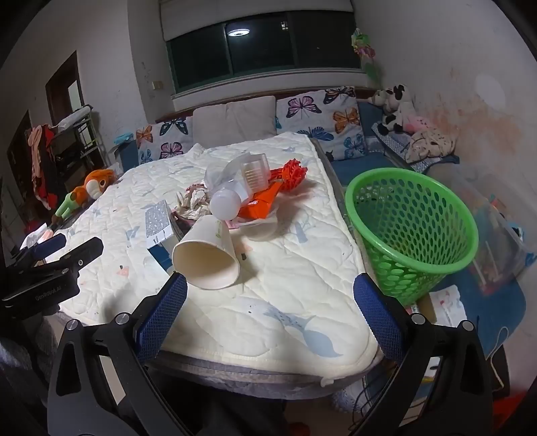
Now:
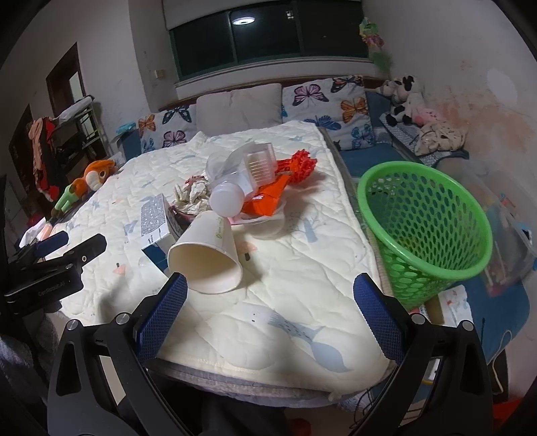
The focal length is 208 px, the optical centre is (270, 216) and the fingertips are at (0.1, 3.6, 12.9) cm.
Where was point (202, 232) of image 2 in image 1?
[202, 233]
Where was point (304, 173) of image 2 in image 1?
[295, 181]
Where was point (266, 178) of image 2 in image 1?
[260, 186]
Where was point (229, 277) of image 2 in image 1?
[228, 274]
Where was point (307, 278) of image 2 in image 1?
[299, 274]
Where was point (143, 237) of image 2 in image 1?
[148, 239]
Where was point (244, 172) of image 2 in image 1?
[240, 180]
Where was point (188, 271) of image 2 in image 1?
[190, 269]
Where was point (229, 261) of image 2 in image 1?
[228, 259]
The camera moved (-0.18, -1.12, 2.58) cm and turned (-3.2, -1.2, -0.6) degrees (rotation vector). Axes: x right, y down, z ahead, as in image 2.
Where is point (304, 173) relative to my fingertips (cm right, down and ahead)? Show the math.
Same point in image 1: (295, 181)
Lens distortion: small
Corrected for the turn = (295, 181) rotated by (3.2, 1.2, 0.6) degrees = (300, 169)
Parallax in x = 300 - 304 = -4 px, too small to triangulate
Depth: about 31.2 cm
Right of the camera: about 5.3 cm
Down from the camera: about -6.6 cm
Offset = (right, down, depth) - fingertips = (5.3, -6.6, 31.2) - (0.1, 3.6, 12.9) = (5.2, -10.2, 18.3) cm
Is that point where the fingertips would close? no
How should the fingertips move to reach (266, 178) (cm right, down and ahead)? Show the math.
Same point in image 1: (260, 186)
Lens distortion: small
Corrected for the turn = (260, 186) rotated by (3.2, 1.2, 0.6) degrees = (265, 174)
Parallax in y = 174 - 178 = -4 px, too small to triangulate
Depth: about 25.4 cm
Right of the camera = (x - centre x) * depth / focal length = (266 - 270) * 25.4 / 208 = -0.5 cm
Down from the camera = (y - centre y) * depth / focal length = (178 - 216) * 25.4 / 208 = -4.6 cm
Offset = (right, down, depth) - fingertips = (-0.5, -4.6, 25.4) - (0.1, 3.6, 12.9) = (-0.6, -8.2, 12.5) cm
Is that point where the fingertips would close? no
